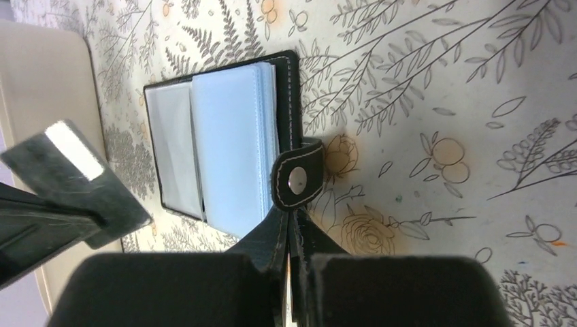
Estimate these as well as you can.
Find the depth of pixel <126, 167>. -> 318 millimetres
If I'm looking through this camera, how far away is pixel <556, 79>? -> 81 millimetres
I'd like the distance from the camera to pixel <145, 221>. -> 207 millimetres
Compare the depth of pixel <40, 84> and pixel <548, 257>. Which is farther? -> pixel <40, 84>
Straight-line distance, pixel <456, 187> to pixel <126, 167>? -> 321 millimetres
